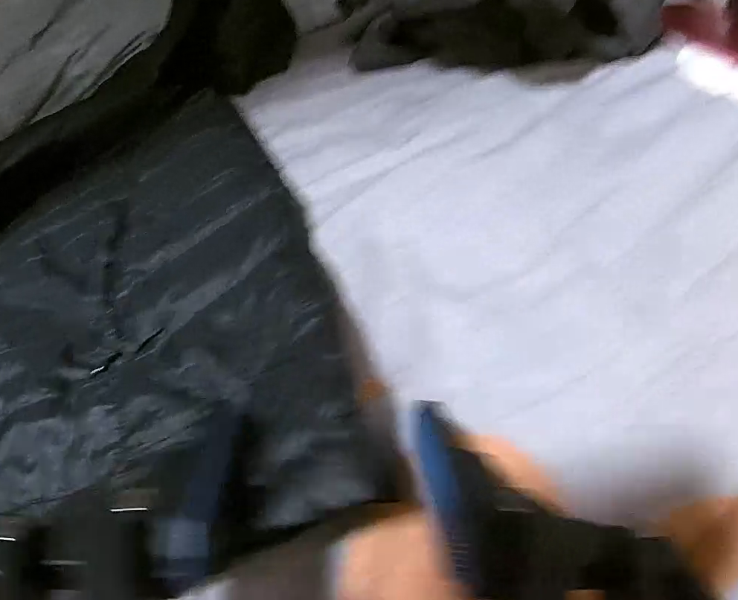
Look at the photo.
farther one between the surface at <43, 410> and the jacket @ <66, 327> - The jacket @ <66, 327>
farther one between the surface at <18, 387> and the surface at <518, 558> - The surface at <18, 387>
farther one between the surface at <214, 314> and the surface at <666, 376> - The surface at <214, 314>
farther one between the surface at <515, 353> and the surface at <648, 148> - The surface at <648, 148>
